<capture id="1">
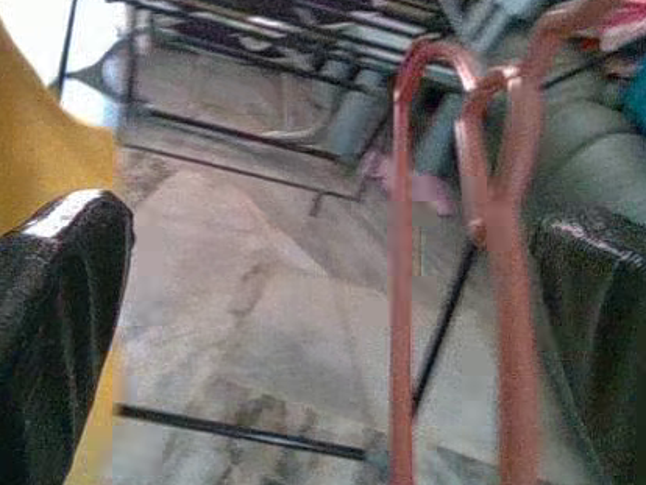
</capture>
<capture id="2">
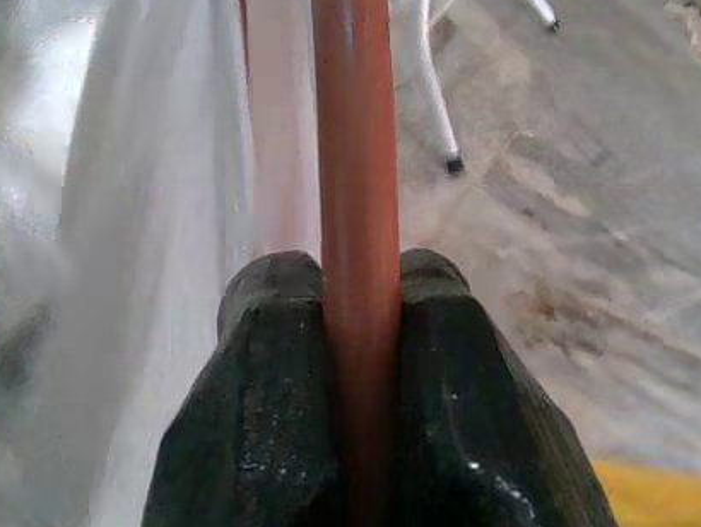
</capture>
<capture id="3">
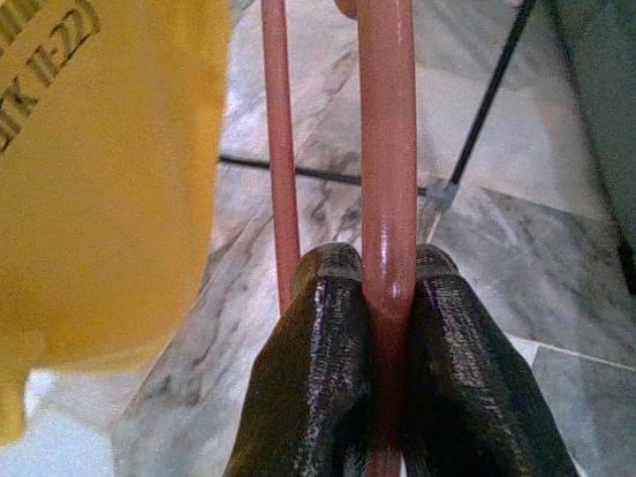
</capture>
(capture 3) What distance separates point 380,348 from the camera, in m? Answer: Maybe 0.071 m.
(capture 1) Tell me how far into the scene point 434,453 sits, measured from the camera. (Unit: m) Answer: That's 1.066 m.
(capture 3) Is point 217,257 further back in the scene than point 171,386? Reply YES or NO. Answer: YES
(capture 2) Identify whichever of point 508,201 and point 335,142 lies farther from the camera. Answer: I think point 508,201.
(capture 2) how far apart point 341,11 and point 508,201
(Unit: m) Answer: Best guess: 1.160 m.
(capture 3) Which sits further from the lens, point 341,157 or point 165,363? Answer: Point 341,157 is the farther one.
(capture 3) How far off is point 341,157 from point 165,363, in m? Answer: Close to 0.525 m.
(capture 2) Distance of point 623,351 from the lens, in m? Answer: About 1.136 m.
